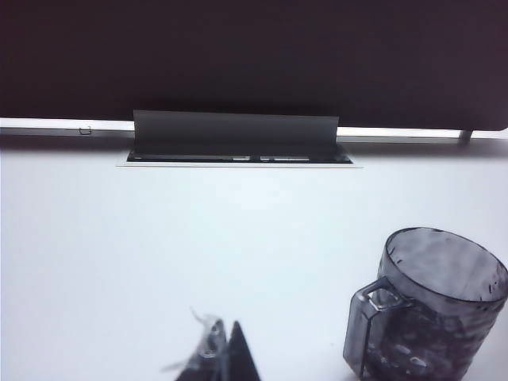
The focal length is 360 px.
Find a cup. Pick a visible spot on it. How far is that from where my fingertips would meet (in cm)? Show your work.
Where the fingertips would meet: at (225, 335), depth ≈ 9.5 cm
Cup: at (421, 321), depth ≈ 21.7 cm
Forward = object depth - fingertip depth = 21.7 - 9.5 = 12.2 cm
Right of the fingertips ≈ 10.5 cm
Down from the fingertips ≈ 4.0 cm
Straight-line distance = √(forward² + right² + down²) = √(12.2² + 10.5² + 4.0²) = 16.6 cm
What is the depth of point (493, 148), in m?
0.743
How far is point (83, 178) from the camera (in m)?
0.489
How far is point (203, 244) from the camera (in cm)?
38.2
